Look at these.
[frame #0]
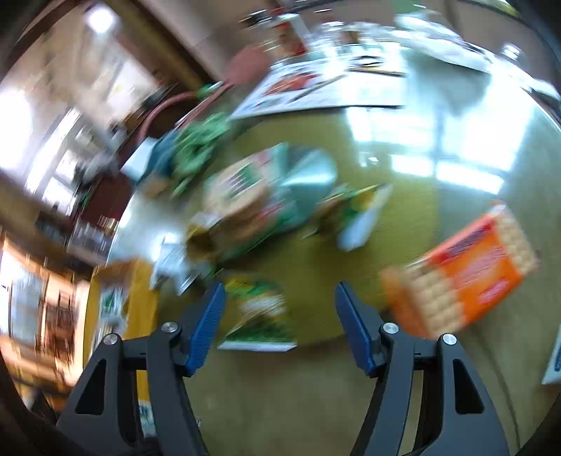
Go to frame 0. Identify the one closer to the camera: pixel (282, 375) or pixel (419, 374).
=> pixel (419, 374)
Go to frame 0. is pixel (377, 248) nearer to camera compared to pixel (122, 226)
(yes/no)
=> yes
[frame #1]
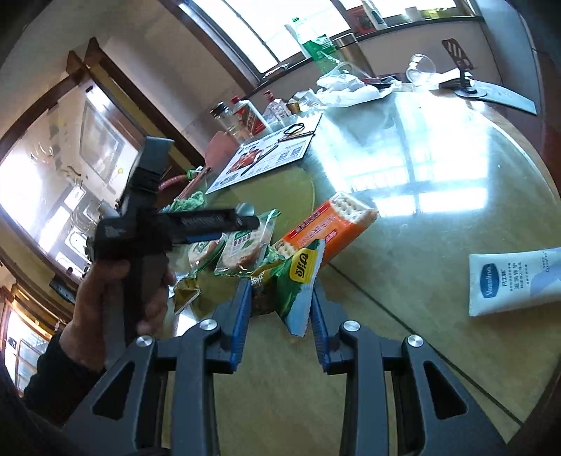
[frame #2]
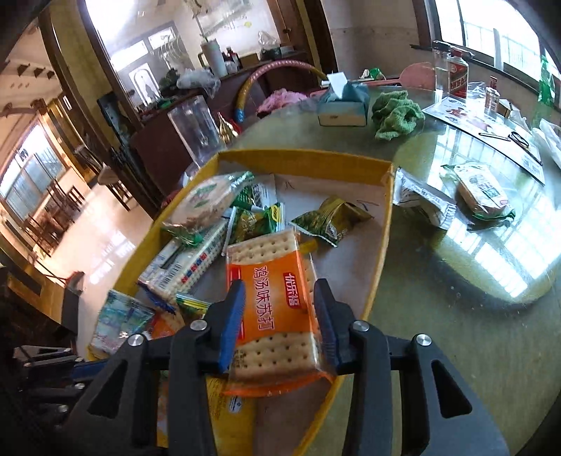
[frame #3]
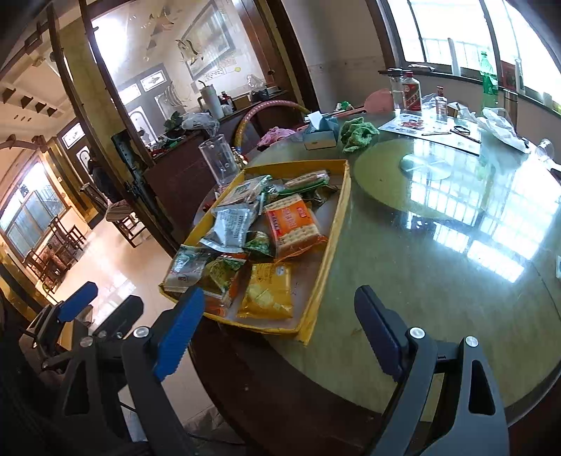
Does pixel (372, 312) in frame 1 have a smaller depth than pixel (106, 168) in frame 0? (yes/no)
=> yes
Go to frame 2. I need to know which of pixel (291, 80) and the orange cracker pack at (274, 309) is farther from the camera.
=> pixel (291, 80)
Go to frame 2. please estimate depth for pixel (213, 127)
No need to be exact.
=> 39 cm
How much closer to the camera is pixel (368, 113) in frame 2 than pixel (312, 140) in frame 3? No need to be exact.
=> 18 cm
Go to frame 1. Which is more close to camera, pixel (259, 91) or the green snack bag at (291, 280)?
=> the green snack bag at (291, 280)
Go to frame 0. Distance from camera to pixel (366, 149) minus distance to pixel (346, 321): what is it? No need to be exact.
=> 12 cm
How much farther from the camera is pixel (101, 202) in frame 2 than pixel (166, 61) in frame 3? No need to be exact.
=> 147 cm
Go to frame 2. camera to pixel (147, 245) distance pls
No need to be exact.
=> 21 cm
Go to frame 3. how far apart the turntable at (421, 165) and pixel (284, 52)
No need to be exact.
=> 168 cm
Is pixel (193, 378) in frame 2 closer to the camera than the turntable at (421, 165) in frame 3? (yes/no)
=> yes
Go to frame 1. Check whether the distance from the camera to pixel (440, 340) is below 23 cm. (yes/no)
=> yes
